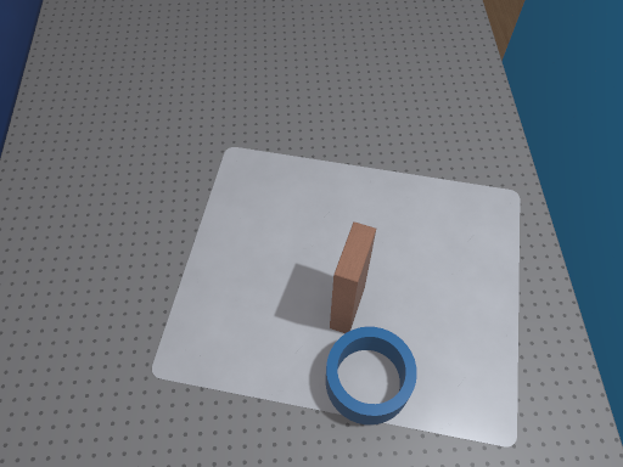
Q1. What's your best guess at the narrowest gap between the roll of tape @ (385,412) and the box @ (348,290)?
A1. 0.010 m

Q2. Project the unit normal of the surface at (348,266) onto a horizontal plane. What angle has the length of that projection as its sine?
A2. 0°

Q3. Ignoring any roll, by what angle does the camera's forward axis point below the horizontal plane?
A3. 60°

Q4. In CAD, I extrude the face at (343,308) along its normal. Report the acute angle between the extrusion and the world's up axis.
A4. 90°

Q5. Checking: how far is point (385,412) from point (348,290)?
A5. 0.140 m

